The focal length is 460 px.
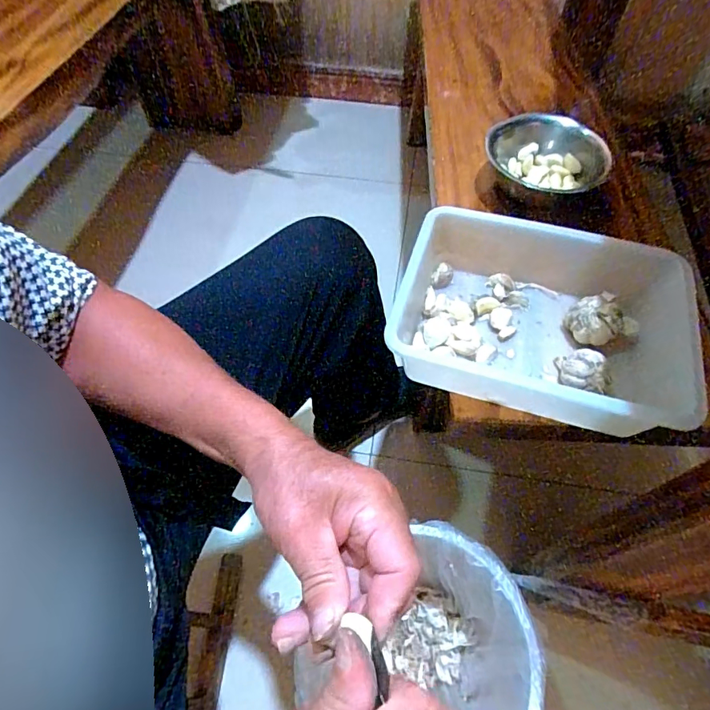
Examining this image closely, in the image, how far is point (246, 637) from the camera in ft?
2.273

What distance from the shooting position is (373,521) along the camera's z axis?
0.754 ft

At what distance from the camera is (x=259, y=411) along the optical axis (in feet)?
0.944

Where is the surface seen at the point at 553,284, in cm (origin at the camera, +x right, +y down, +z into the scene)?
(22.5, -8.0, 51.4)

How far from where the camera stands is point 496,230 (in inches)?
19.50

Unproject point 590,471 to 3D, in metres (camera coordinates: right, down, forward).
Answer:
(0.395, 0.194, 0.765)

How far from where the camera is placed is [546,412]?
0.434m

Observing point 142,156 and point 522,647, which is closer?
point 522,647

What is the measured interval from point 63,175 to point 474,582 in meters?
1.291

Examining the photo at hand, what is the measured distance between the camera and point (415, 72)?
4.720 ft

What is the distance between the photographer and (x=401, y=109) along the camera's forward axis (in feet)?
4.900

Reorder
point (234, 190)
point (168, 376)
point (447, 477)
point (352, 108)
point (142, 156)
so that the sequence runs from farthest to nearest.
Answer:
point (352, 108), point (234, 190), point (142, 156), point (447, 477), point (168, 376)

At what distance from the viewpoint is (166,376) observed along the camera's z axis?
0.319 metres

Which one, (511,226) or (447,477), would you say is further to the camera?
(447,477)

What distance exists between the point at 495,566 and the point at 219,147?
1512mm

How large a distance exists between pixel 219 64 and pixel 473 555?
1.424m

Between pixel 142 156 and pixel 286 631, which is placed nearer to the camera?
pixel 286 631

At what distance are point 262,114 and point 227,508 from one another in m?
1.394

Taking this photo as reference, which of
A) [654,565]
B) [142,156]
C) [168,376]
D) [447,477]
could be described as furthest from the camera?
[142,156]

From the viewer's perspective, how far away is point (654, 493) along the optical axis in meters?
0.721

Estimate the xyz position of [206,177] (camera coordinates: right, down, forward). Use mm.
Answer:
(-418, -500, 1283)

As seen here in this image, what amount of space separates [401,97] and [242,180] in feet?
2.098

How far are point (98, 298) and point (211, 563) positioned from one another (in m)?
0.531
